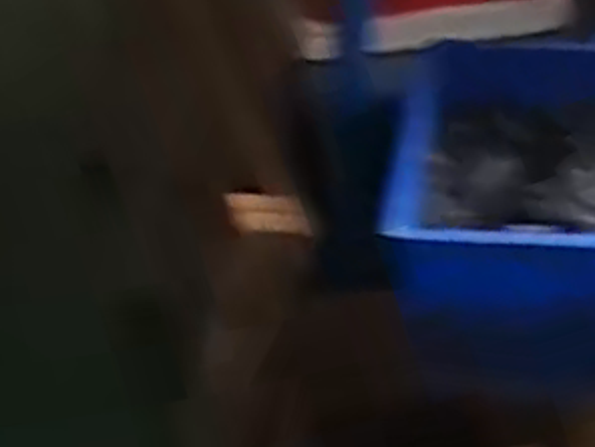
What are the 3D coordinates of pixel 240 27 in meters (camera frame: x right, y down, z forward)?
(-0.084, -0.292, 1.713)

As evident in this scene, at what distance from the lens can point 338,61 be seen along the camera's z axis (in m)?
1.545

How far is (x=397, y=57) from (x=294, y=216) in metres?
0.267

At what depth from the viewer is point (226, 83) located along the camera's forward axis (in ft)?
5.927

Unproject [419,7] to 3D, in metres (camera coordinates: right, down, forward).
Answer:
(0.170, -0.302, 1.580)

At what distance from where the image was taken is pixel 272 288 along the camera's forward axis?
150.0cm

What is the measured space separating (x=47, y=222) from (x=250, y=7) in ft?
1.849

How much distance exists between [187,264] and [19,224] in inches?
11.48

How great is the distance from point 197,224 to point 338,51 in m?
0.542

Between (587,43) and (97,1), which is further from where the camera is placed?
(97,1)

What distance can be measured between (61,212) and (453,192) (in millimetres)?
857

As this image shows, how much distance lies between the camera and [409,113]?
1366 millimetres

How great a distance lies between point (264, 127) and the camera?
184.8cm

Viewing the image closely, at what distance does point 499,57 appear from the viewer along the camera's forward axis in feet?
4.728

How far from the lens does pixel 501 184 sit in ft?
4.366

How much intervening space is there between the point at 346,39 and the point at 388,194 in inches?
10.88

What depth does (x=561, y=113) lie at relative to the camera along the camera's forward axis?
149.9 centimetres

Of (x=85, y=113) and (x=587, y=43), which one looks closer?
(x=587, y=43)

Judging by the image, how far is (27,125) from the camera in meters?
1.861

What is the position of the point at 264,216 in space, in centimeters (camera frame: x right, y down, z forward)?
(-4.1, -0.9, 145.8)
